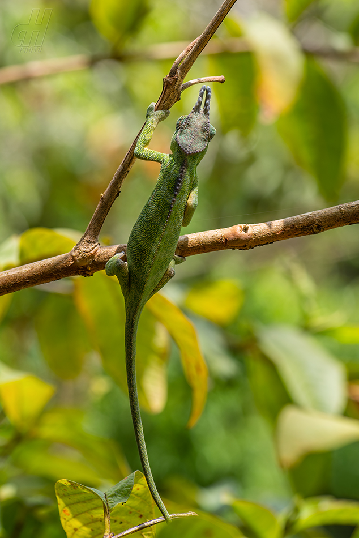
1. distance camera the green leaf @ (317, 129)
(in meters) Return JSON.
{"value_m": 0.385}
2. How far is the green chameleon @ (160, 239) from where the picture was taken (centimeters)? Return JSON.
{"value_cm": 25.2}
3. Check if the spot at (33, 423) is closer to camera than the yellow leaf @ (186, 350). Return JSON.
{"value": false}
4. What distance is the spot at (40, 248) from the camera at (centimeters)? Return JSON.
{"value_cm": 26.9}
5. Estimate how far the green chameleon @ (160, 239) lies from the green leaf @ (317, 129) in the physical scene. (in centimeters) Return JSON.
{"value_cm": 17.1}
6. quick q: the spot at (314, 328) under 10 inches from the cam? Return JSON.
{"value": false}
